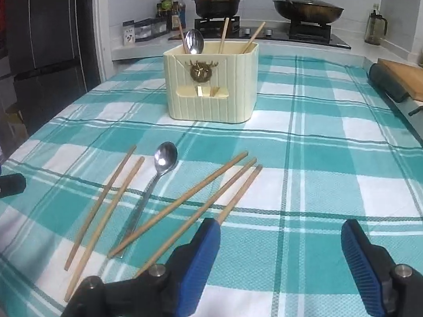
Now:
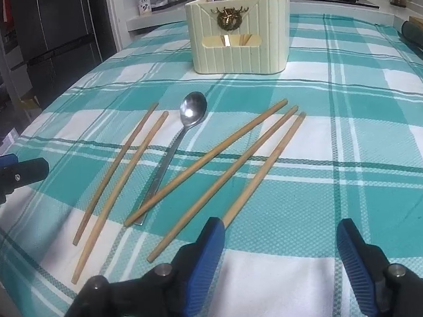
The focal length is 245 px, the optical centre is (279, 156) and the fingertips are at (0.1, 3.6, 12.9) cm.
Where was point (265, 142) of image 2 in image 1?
[225, 192]
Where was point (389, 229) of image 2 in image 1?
[323, 270]
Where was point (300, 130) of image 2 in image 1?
[255, 181]
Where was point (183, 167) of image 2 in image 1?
[156, 210]
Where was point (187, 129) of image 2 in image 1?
[160, 175]
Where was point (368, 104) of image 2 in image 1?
[321, 155]
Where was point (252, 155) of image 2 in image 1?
[213, 203]
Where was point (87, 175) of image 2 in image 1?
[74, 209]
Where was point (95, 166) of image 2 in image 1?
[81, 202]
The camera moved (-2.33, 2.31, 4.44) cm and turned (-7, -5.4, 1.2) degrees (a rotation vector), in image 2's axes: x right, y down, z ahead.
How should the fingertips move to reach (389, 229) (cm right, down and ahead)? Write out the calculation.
In image 1: (323, 270)
Lens distortion: too large to triangulate
Depth by eye ≈ 17.2 cm
Right of the camera ≈ 8.7 cm
Down from the camera ≈ 5.7 cm
Offset = (right, down, depth) − fingertips = (8.7, 5.7, 17.2) − (0.1, 3.6, 12.9) = (8.6, 2.1, 4.3) cm
Would closing now pinch that exact spot? no
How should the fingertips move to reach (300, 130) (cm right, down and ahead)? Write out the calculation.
In image 1: (255, 181)
Lens distortion: small
Without the rotation = (255, 181) rotated by (7, 5.4, -1.2) degrees = (278, 151)
Disparity in x = 278 − 300 = -22 px
Pixels from centre = 278 − 279 = -1 px
Depth = (focal length × move right − pixels from centre × move ahead) / disparity = (245 × (-2.33) − (-1) × 4.44) / (-22) = (-570.85 − (-4.44)) / (-22) = -566.41 / (-22) = 25.7 cm
Right of the camera = (x − centre x) × depth / focal length = (300 − 279) × 25.7 / 245 = 2.2 cm
Down from the camera = (y − centre y) × depth / focal length = (130 − 156) × 25.7 / 245 = -2.7 cm
Offset = (right, down, depth) − fingertips = (2.2, -2.7, 25.7) − (0.1, 3.6, 12.9) = (2.1, -6.3, 12.8) cm
Would closing now pinch that exact spot? no
